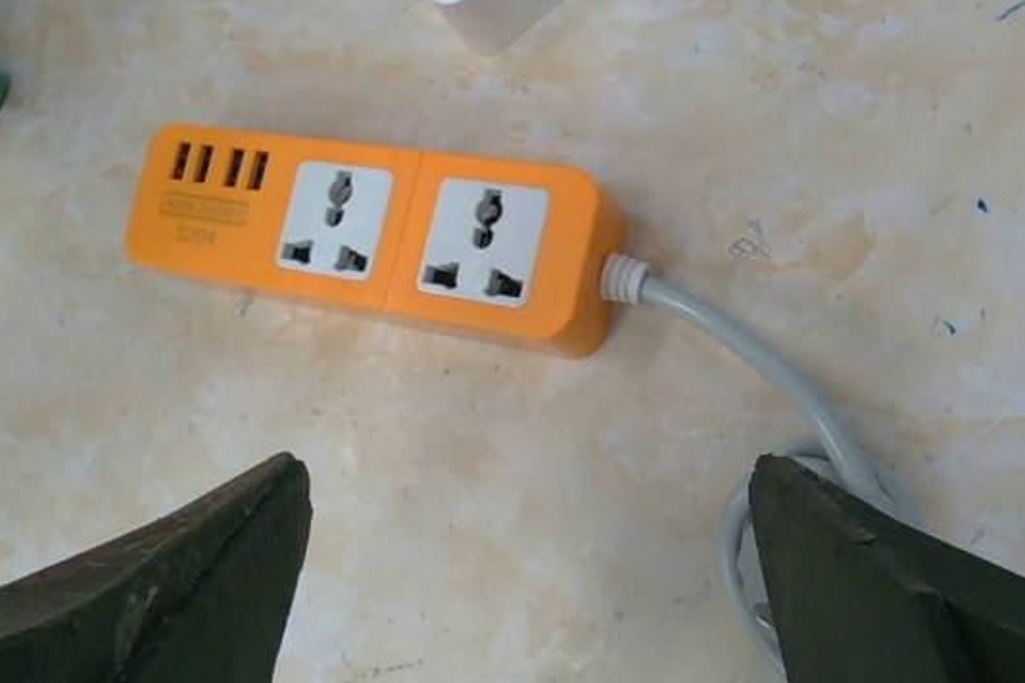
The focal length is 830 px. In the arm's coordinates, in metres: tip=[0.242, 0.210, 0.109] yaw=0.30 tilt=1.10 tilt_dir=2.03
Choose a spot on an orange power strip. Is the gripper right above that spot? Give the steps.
Orange power strip: at (446, 240)
Where the gripper would land: (639, 494)
Gap right in the picture ≈ -0.046 m
Gap up in the picture ≈ 0.070 m
Picture right, in the arm's axes = (cos(yaw), sin(yaw)) = (cos(0.30), sin(0.30)) = (0.955, 0.296)
Picture up, in the arm's axes = (-sin(yaw), cos(yaw)) = (-0.296, 0.955)
Move = gap right · picture right + gap up · picture up = -0.046 · (0.955, 0.296) + 0.070 · (-0.296, 0.955) = (-0.065, 0.053) m
Target = tip + move = (0.242, 0.210) + (-0.065, 0.053) = (0.177, 0.263) m
Distance to move = √((-0.065)² + 0.053²) = 0.084 m
Lined up (within 0.02 m)? 0.084 ≥ 0.02, so no
